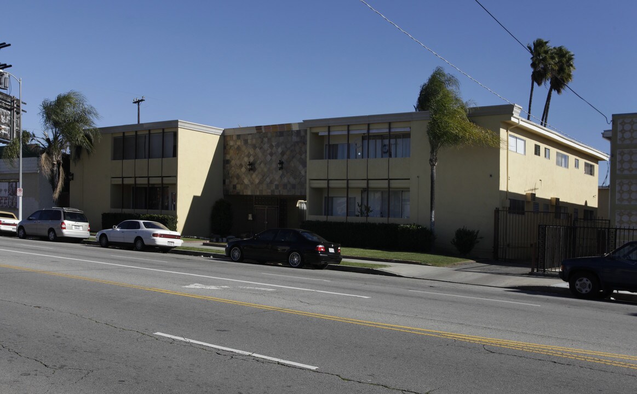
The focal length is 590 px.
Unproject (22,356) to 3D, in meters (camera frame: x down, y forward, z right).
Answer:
(1.97, 7.30, -3.65)

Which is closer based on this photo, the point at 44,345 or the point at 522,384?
the point at 522,384

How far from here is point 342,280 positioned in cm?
1703

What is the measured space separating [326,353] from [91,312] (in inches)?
185

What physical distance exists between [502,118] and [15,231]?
27.0 m

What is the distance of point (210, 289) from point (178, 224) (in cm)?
2061

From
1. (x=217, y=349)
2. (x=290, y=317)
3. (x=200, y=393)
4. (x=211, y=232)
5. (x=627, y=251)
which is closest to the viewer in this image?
(x=200, y=393)

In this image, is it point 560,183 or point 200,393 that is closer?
point 200,393

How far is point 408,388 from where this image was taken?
632cm

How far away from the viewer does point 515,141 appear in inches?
1101

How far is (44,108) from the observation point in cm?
3494

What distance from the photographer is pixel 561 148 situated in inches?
1323

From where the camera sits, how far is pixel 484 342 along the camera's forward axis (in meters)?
8.67

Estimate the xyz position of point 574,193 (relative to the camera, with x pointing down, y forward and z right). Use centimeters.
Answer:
(-22, 3588, 1553)

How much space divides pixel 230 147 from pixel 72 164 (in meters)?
11.5

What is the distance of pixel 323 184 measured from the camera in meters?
31.1

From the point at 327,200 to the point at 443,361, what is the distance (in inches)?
943

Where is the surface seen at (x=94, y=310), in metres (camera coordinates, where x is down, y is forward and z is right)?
(1.99, 10.41, -3.94)

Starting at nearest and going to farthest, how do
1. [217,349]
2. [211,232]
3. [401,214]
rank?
[217,349] → [401,214] → [211,232]

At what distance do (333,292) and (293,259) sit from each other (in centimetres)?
717

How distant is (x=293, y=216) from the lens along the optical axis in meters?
34.7

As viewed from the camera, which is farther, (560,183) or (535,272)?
(560,183)

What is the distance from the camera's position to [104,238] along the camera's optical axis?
91.0ft
